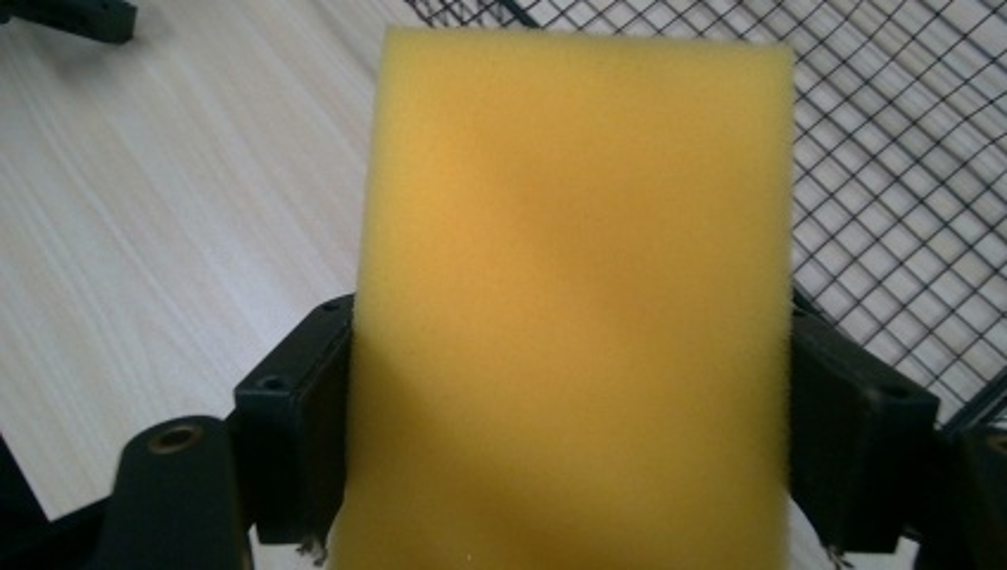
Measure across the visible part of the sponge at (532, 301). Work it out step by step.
Actual size ≈ 6.1 cm
Edge pixels: (358, 298), (790, 307)
Size in the image = sqrt((790 - 358)^2 + (307 - 298)^2) = 432 px
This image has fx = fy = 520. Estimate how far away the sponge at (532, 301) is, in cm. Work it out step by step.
Depth = focal length * actual size / size in the image = 520 * 6.1 / 432 = 7.3 cm
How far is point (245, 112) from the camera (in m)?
0.242
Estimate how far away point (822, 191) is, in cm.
21.5
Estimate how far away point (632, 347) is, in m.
0.070
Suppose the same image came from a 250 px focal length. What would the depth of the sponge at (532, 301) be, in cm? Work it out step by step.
Depth = focal length * actual size / size in the image = 250 * 6.1 / 432 = 3.5 cm
